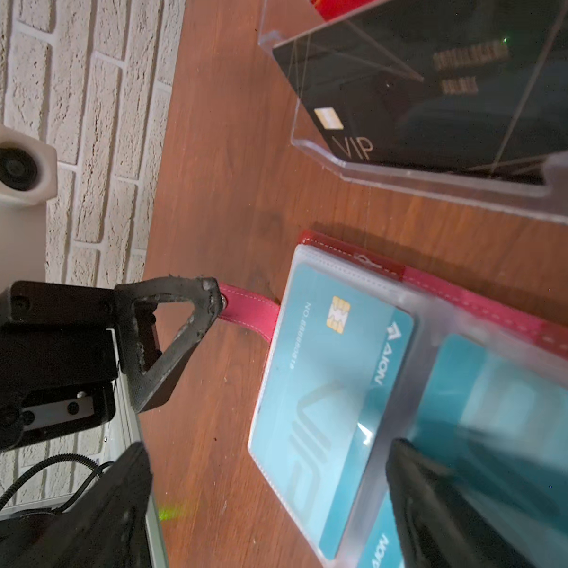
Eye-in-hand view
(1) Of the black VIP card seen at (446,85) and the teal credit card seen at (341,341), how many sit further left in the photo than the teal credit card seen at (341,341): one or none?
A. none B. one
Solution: A. none
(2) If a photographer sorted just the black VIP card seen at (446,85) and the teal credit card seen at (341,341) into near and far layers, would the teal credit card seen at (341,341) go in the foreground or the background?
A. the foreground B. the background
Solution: B. the background
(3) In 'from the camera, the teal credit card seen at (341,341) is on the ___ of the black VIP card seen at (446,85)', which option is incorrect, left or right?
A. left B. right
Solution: B. right
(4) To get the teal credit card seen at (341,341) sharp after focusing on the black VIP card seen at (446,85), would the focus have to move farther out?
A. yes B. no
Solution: A. yes
